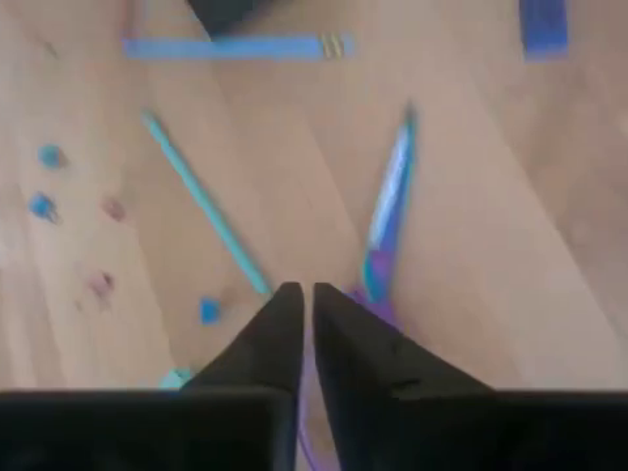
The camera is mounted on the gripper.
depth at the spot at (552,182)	228 millimetres
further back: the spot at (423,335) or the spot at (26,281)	The spot at (26,281)
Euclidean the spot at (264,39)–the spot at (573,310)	241 millimetres
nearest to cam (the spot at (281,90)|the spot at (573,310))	The spot at (573,310)
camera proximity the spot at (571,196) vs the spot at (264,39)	The spot at (571,196)
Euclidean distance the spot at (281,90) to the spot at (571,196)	175 millimetres
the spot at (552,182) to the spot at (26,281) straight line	365 millimetres
